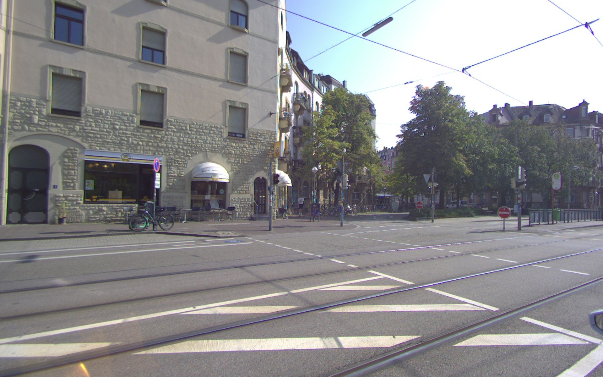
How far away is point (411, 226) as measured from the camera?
17.4m

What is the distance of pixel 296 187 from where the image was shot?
1396 inches

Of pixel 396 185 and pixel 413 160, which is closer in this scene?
pixel 413 160

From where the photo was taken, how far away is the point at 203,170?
17914mm

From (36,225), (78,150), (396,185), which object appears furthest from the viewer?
(396,185)

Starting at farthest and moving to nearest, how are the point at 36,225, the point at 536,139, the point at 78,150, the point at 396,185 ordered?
the point at 396,185, the point at 536,139, the point at 78,150, the point at 36,225

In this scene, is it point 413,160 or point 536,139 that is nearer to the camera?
point 413,160

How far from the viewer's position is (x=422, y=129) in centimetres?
3100

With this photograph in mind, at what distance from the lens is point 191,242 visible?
1091 cm

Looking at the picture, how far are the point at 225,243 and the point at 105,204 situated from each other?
30.7ft

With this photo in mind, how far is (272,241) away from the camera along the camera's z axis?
10.9m

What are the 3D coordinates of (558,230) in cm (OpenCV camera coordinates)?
(1324, 197, 1610)

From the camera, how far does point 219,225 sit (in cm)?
1551

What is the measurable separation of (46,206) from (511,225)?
24440 millimetres

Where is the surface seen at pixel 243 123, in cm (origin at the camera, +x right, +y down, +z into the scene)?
(-397, -425, 2038)

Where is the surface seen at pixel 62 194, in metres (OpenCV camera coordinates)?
(-11.75, 0.19, 15.06)

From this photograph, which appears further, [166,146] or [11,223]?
[166,146]

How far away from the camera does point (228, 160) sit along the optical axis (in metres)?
19.7

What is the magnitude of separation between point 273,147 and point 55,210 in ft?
40.4

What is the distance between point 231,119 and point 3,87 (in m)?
10.7

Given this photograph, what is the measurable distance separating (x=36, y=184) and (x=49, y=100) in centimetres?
393

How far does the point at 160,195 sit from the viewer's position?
17.5m

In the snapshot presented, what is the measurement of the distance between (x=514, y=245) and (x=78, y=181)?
62.4ft
